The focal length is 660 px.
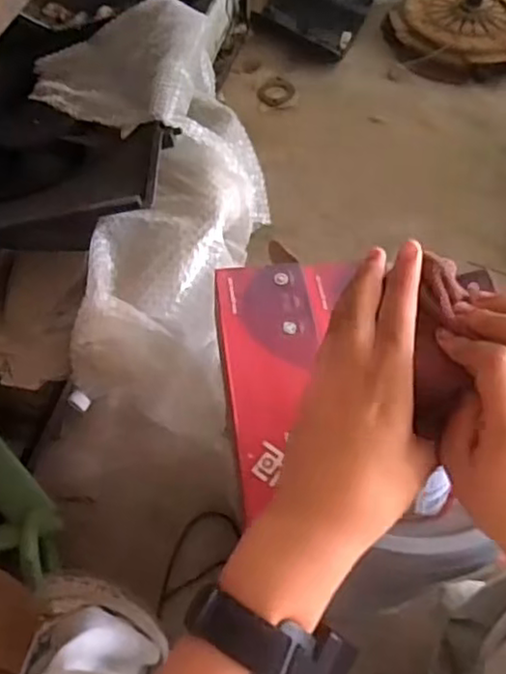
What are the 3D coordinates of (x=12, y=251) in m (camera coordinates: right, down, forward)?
(-0.300, -0.107, 0.802)

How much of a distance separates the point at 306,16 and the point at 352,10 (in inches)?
4.34

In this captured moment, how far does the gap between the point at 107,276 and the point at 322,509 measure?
1.528ft

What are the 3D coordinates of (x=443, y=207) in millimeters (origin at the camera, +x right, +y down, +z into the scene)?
(359, -249, 1270)

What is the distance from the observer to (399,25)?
1.504 m

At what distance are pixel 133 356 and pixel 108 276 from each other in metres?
0.113

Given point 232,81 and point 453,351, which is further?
point 232,81

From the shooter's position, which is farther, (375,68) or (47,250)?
(375,68)

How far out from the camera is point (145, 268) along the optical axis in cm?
73.6

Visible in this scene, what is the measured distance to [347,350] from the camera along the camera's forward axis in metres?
0.351

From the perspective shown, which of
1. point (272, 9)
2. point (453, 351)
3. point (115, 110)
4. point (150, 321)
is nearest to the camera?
point (453, 351)

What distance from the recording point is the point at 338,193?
127.7 cm

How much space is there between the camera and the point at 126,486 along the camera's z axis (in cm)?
97.5

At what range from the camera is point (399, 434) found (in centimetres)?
33.8

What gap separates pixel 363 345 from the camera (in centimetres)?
34.7

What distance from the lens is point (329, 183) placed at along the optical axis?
4.215 ft

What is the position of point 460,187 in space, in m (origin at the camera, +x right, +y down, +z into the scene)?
(0.396, -0.290, 1.289)

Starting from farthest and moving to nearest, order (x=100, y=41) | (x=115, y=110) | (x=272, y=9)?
(x=272, y=9)
(x=100, y=41)
(x=115, y=110)

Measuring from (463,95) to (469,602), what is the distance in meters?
1.076

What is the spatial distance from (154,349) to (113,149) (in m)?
0.349

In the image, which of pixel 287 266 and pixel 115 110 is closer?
pixel 287 266

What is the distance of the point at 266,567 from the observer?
1.055 feet

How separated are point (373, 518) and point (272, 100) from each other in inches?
48.68
